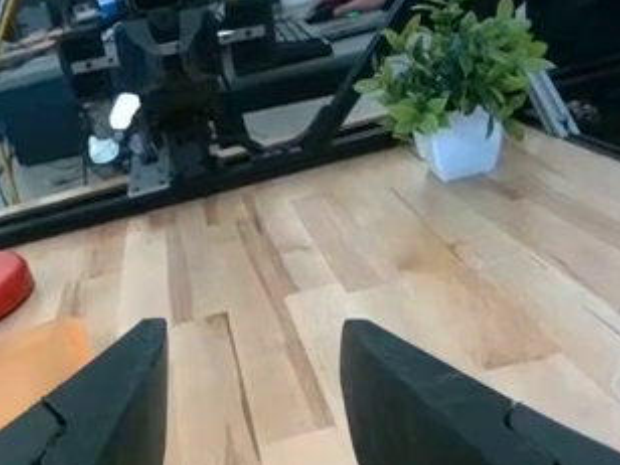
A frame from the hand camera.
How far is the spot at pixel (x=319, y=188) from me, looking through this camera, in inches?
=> 19.7 in from the camera.
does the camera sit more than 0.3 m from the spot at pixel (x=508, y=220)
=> Yes
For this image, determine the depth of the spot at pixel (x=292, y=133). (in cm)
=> 60.8 cm.
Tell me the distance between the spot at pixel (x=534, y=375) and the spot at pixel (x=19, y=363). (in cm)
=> Approximately 26.6 cm.
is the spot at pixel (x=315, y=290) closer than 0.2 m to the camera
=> No
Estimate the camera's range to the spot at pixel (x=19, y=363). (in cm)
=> Its depth is about 35.1 cm.
